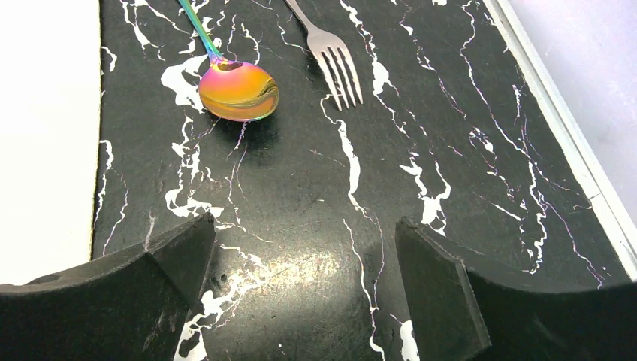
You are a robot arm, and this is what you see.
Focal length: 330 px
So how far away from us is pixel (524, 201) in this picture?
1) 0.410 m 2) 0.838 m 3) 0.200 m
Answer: 3) 0.200 m
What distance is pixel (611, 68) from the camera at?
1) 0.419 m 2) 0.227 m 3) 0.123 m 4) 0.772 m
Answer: 2) 0.227 m
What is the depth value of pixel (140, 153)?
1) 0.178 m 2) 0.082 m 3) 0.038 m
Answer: 1) 0.178 m
